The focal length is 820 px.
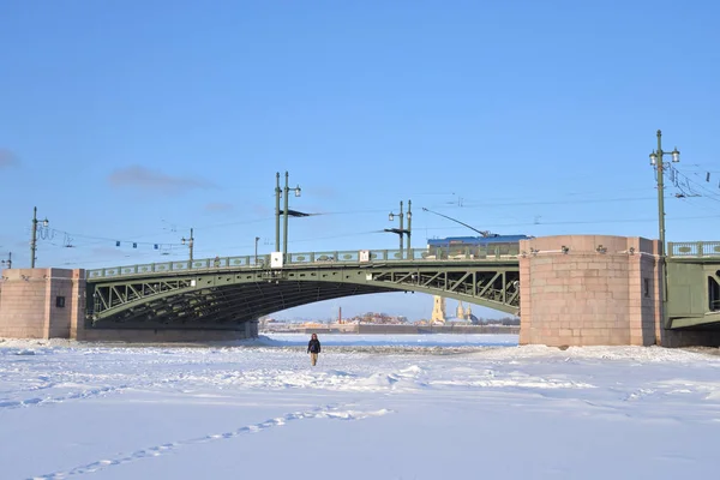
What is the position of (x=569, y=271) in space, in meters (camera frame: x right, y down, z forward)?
(11.23, 1.71, 44.06)

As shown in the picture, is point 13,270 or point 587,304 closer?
point 587,304

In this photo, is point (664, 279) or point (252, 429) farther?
point (664, 279)

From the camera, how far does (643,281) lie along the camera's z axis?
4416 cm

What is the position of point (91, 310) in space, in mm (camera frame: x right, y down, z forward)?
(-23141, 6057, 70875)

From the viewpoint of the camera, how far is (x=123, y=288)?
7231cm

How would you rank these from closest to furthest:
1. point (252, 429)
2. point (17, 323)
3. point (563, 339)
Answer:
1. point (252, 429)
2. point (563, 339)
3. point (17, 323)

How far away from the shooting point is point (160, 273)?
6531 centimetres

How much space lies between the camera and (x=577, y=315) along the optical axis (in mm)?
43562

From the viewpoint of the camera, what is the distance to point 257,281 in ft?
200

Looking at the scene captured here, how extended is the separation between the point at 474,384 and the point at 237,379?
6927 mm

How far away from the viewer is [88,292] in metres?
70.8

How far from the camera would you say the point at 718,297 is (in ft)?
153

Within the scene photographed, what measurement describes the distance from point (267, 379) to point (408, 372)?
202 inches

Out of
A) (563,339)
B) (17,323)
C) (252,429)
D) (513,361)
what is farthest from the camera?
(17,323)

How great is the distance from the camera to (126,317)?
71.5 m

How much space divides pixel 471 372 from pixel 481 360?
1085cm

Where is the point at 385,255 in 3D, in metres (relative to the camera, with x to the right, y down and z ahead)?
(1.72, 1.00, 54.88)

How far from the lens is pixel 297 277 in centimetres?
5897

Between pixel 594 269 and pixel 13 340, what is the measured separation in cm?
4746

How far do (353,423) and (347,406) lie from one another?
7.99ft

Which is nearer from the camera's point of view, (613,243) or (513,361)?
(513,361)

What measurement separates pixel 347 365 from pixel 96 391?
49.8 ft
